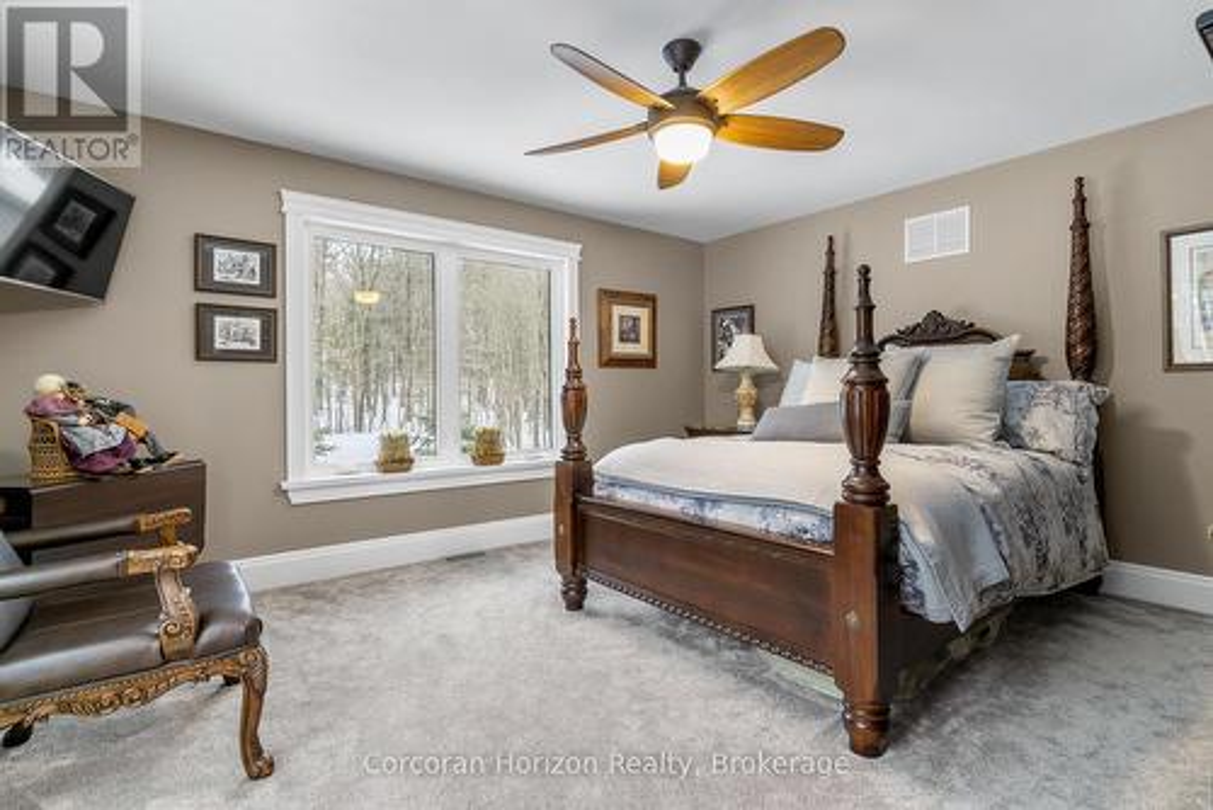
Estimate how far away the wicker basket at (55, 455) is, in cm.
220.7
